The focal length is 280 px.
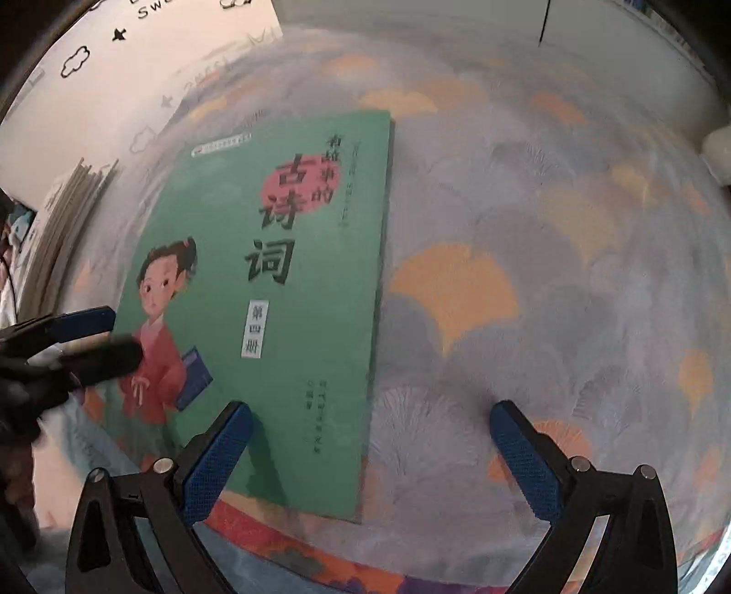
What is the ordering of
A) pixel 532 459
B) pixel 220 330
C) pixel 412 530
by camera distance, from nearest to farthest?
1. pixel 532 459
2. pixel 412 530
3. pixel 220 330

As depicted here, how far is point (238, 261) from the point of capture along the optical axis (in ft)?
0.436

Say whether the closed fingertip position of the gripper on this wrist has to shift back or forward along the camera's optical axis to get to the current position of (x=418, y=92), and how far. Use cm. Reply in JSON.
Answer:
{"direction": "forward", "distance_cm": 3.0}

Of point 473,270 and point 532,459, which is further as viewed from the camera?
point 473,270

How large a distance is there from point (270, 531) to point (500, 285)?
0.502 ft

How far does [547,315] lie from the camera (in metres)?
0.108

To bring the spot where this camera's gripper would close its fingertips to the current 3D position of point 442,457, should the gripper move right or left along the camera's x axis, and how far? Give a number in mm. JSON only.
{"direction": "right", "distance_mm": 27}

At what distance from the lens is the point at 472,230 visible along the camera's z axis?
123mm

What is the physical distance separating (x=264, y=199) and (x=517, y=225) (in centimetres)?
13.6

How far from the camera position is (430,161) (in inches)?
5.35

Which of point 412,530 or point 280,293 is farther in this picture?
point 280,293

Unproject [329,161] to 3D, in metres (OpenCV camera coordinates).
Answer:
(-0.023, -0.089, 0.145)

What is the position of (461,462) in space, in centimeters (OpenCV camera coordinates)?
(3.6, 5.8, 9.8)

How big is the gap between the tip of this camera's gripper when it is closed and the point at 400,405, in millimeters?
25

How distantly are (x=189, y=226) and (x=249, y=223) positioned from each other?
0.048m

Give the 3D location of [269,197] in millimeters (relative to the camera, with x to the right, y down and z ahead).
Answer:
(-56, -67, 142)

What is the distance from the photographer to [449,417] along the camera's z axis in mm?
103

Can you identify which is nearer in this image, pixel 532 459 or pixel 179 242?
pixel 532 459

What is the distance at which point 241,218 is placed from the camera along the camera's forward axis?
0.461 feet

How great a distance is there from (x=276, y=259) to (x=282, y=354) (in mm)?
47

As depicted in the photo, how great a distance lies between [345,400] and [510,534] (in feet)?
0.319

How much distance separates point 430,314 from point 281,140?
0.496ft

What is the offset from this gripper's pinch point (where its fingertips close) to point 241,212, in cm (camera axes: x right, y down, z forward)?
(-7.4, -9.5, 1.3)

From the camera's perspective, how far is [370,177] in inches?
5.44

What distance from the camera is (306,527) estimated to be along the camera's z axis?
9.5 centimetres

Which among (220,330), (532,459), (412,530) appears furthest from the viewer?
(220,330)

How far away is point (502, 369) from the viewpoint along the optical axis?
0.346 feet
